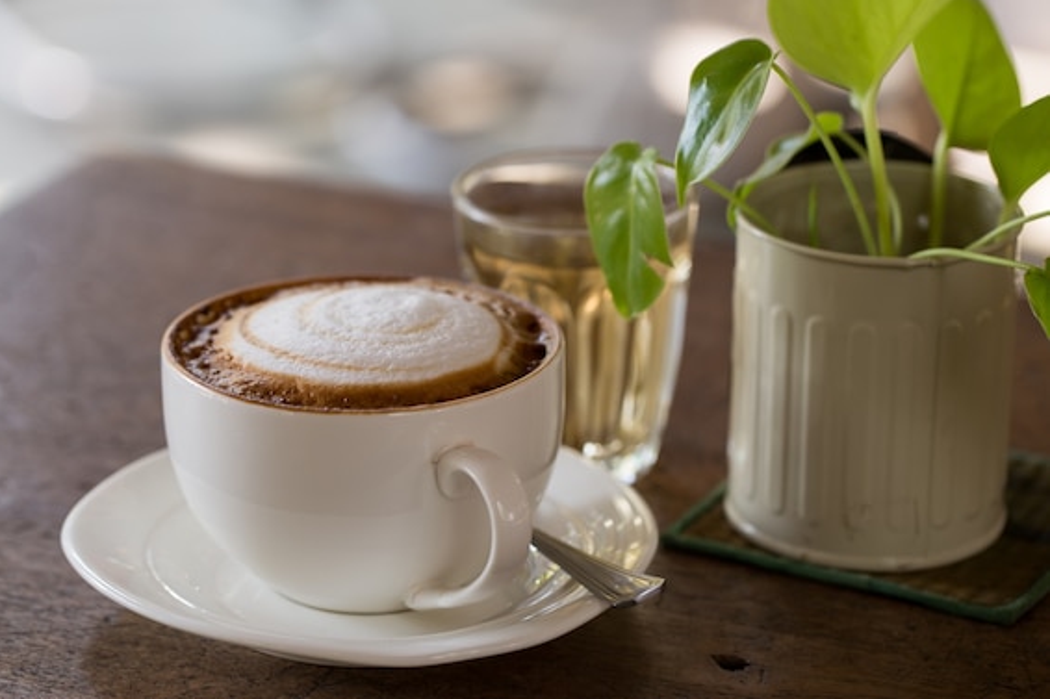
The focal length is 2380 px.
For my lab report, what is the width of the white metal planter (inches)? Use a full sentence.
A gripper closing on the white metal planter needs an opening of about 2.9 inches.

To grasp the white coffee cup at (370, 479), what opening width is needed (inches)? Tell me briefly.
The white coffee cup at (370, 479) is roughly 3.6 inches across.

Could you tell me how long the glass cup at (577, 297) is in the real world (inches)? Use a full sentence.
Based on the photo, the length of the glass cup at (577, 297) is estimated at 4.0 inches.

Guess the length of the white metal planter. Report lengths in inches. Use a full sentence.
End to end, the white metal planter spans about 4.2 inches.

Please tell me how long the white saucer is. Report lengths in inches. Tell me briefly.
Physically, the white saucer is about 5.7 inches in length.

